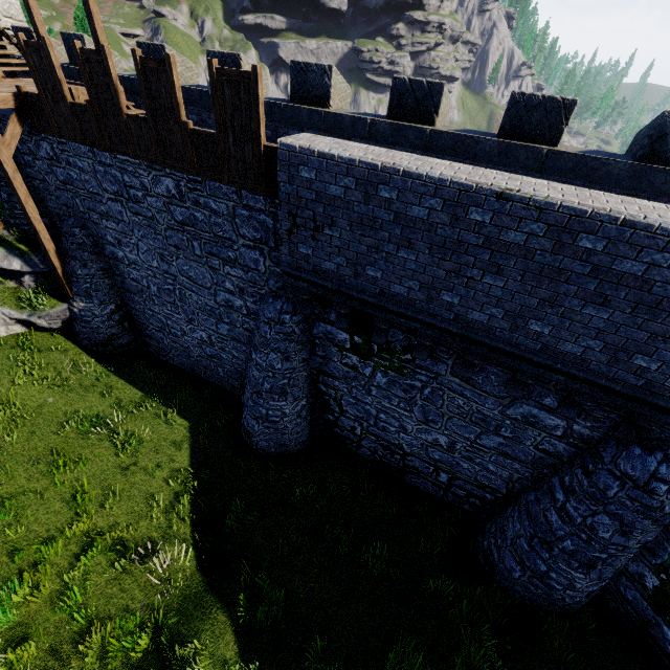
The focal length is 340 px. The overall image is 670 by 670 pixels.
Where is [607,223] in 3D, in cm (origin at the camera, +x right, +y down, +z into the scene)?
(360, -147, 443)

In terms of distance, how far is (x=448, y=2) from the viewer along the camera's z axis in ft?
237

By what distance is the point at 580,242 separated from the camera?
4.68m

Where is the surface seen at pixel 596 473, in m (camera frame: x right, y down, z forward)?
(5.08, 2.70, 6.52)

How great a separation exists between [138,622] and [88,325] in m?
10.00

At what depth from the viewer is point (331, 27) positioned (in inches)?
2921

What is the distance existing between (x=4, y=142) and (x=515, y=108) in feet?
43.6

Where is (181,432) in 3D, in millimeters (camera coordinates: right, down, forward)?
(-5047, 3221, 11023)

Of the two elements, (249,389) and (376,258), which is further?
(249,389)

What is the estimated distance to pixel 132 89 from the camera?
38.3ft

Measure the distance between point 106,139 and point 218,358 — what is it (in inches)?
277

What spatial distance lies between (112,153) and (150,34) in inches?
3164

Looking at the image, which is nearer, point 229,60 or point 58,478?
point 58,478

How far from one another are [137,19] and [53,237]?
8664 centimetres

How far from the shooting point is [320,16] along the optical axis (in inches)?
2867

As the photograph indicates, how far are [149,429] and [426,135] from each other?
467 inches

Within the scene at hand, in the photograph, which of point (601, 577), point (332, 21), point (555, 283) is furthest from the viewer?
point (332, 21)

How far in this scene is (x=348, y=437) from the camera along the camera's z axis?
11.0 m

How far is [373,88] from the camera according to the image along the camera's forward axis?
78062 millimetres

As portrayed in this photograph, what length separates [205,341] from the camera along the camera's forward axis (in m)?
11.9

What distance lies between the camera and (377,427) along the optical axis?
32.7 feet

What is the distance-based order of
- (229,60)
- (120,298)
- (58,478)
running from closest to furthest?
(58,478) → (229,60) → (120,298)
